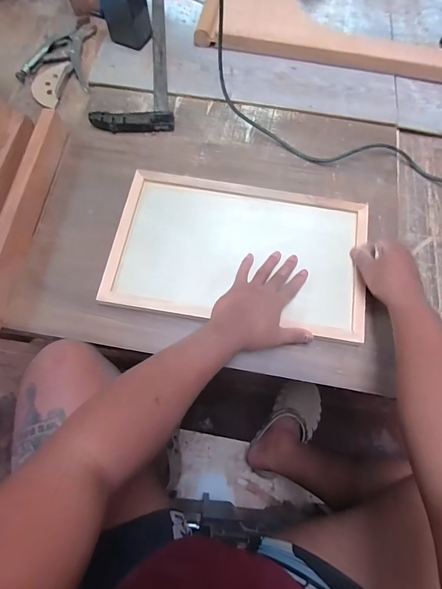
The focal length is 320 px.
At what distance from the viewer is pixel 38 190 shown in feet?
1.80

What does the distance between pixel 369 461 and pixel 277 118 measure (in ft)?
2.13

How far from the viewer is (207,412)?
4.152 ft

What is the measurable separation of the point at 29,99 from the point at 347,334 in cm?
74.6

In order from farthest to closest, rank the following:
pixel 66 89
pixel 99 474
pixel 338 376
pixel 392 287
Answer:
pixel 66 89 → pixel 338 376 → pixel 392 287 → pixel 99 474

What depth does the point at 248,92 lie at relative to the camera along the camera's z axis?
64.0 cm

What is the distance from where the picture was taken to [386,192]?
0.57 meters

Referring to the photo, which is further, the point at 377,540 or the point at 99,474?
the point at 377,540

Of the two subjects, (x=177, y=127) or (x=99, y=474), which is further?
(x=177, y=127)

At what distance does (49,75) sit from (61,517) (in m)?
0.77

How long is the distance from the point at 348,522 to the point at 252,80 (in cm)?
80.7

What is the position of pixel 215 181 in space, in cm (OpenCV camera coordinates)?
(-1.0, -19.9, 56.5)

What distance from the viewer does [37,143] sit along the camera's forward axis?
0.55m

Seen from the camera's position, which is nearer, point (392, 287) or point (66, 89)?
point (392, 287)

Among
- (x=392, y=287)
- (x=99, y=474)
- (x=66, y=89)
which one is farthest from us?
(x=66, y=89)

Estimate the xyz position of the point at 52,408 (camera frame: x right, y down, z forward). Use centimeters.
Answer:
(-21.8, 14.7, 41.5)

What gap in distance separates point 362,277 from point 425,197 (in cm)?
24.7

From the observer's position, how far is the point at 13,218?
1.625ft

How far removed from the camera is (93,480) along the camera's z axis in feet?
0.85

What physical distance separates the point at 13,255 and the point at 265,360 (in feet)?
1.38

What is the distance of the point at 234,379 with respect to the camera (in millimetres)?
1261

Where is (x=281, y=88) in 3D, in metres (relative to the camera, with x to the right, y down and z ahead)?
(0.123, -0.417, 0.649)

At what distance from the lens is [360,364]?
1.573 ft
